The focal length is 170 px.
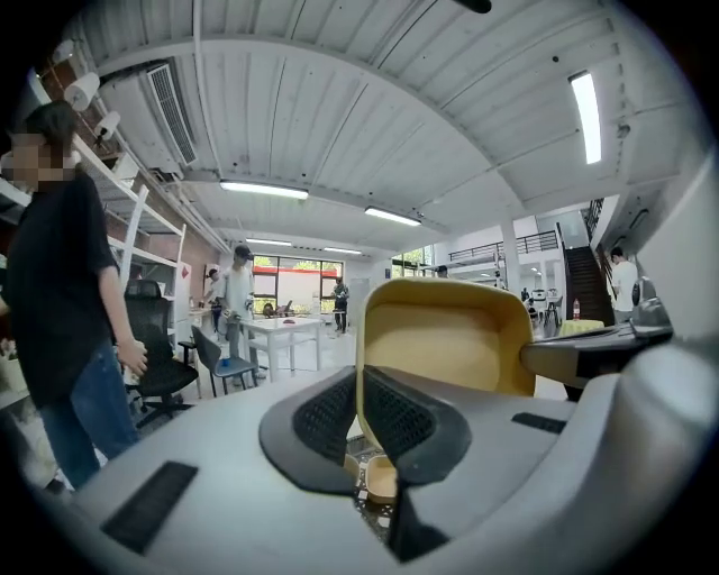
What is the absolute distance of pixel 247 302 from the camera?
1.769 m

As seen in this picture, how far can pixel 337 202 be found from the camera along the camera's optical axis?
8.788 feet

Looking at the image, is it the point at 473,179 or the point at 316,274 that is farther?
the point at 316,274

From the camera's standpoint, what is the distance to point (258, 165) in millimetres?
1898

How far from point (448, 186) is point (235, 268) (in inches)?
130.43

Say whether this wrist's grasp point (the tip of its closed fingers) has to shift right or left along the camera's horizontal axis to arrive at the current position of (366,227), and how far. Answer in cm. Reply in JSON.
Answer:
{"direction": "right", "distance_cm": 22.8}

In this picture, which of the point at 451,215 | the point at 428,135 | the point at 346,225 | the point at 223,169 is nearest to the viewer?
the point at 428,135

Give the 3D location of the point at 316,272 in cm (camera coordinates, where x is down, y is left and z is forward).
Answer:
(-36.7, 127.9, 515.6)

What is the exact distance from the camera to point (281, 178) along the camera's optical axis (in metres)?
2.228

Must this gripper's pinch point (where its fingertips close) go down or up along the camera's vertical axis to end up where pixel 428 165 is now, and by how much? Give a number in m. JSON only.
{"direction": "up", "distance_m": 1.704}

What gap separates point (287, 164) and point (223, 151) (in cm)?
89.5

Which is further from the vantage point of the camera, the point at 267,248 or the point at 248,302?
the point at 267,248

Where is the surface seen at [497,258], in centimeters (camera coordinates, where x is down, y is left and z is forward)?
(-44.3, -244.6, 245.0)

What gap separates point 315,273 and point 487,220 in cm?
476.8

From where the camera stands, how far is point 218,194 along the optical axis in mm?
2349

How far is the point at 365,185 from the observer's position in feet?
8.321

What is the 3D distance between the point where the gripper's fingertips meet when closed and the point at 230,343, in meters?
2.240

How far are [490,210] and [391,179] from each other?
2302 millimetres

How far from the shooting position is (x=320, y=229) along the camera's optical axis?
4279mm

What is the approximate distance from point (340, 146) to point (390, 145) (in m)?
0.601

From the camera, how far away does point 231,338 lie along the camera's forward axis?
65.12 inches

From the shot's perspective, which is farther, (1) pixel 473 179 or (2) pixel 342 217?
(2) pixel 342 217

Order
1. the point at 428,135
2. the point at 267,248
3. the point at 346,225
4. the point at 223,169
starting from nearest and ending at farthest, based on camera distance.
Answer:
the point at 428,135, the point at 223,169, the point at 346,225, the point at 267,248

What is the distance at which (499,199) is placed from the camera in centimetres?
238.3

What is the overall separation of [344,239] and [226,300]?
3.636 metres

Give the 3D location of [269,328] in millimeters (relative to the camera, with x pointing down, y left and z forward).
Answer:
(420, 832, 1461)

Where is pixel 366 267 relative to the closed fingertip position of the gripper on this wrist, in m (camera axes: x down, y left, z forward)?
(-0.588, -0.299, 5.379)
